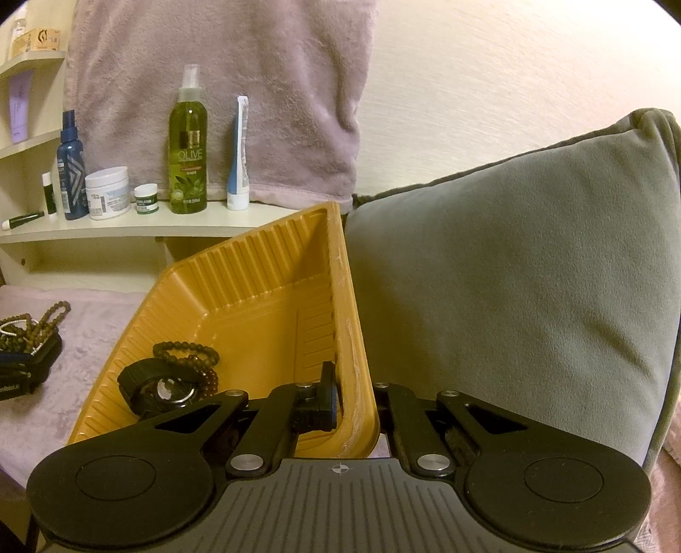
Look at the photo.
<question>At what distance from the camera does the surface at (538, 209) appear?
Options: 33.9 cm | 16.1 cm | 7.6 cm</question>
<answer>16.1 cm</answer>
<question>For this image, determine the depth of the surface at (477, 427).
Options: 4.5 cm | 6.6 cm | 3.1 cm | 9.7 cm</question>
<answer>6.6 cm</answer>
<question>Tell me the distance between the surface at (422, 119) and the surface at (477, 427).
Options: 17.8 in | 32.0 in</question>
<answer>17.8 in</answer>
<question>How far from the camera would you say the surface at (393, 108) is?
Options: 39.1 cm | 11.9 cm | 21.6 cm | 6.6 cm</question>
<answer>39.1 cm</answer>
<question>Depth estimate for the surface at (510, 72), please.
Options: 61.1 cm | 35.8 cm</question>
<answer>35.8 cm</answer>
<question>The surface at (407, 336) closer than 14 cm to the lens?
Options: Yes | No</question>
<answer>No</answer>
